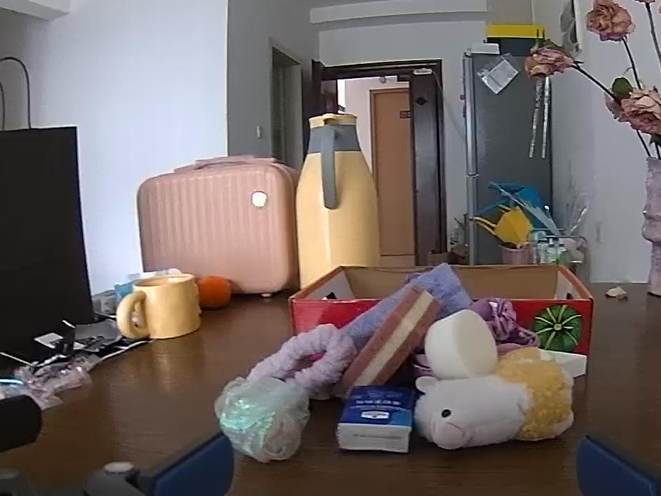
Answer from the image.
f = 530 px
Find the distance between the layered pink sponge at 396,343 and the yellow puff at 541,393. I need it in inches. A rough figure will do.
Best guess: 5 inches.
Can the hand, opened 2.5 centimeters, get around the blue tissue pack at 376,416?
No.
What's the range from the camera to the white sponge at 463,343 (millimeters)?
Maybe 419 millimeters.
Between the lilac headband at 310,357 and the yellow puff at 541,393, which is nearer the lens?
Looks like the yellow puff.
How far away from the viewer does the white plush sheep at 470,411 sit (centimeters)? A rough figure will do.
Depth: 37 centimeters.
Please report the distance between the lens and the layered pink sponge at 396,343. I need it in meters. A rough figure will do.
Depth: 0.42 meters.
